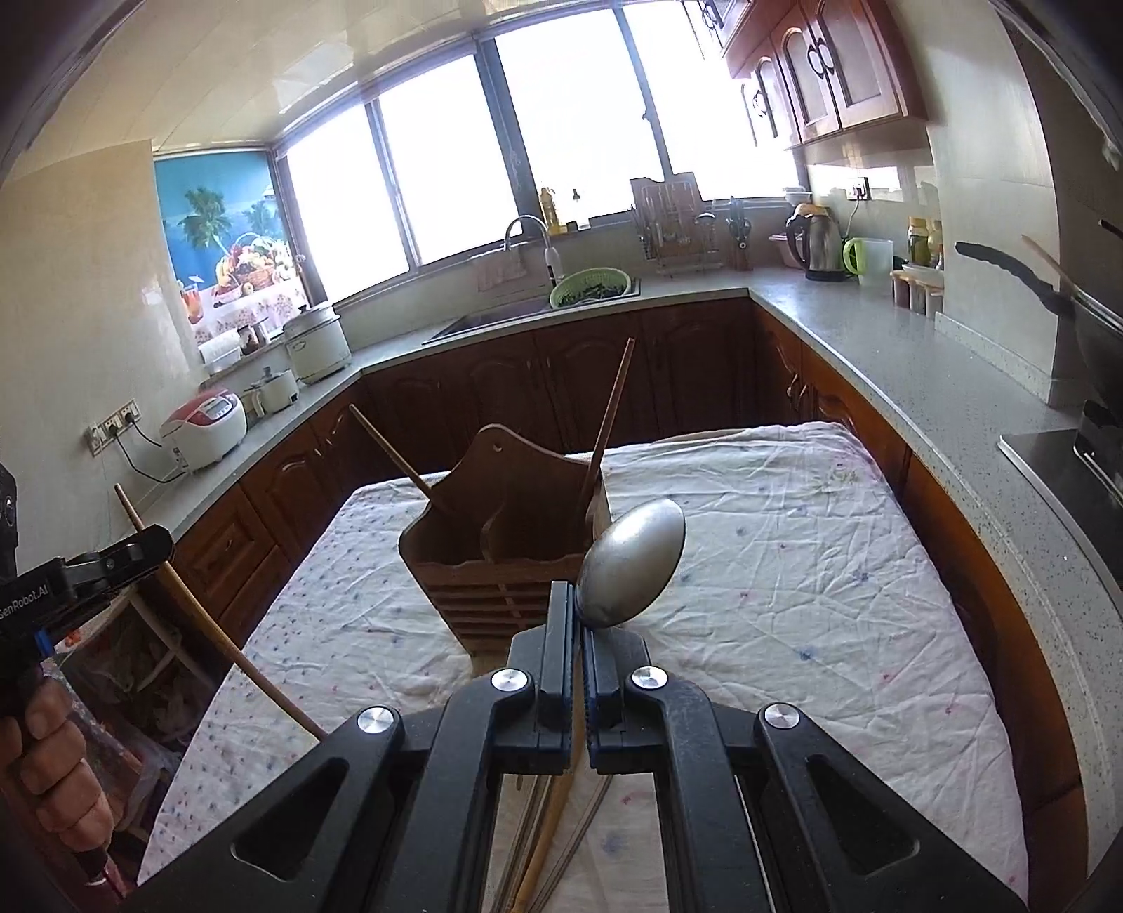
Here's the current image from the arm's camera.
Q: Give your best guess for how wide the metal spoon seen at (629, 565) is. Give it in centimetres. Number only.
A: 2.0
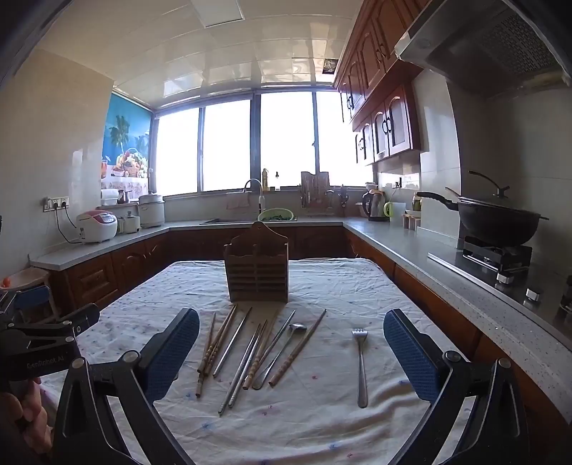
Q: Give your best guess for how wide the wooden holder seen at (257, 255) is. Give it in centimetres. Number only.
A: 14.6
